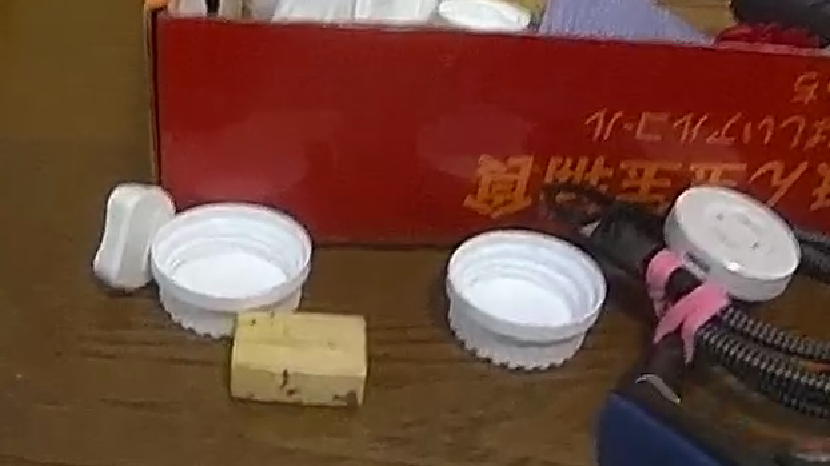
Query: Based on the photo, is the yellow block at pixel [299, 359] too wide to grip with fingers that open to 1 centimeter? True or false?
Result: true
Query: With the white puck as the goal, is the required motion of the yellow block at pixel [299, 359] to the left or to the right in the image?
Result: right
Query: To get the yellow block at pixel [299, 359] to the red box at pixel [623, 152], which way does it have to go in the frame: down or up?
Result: up
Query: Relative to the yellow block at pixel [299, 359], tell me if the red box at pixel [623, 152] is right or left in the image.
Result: right
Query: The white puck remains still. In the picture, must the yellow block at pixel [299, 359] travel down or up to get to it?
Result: up
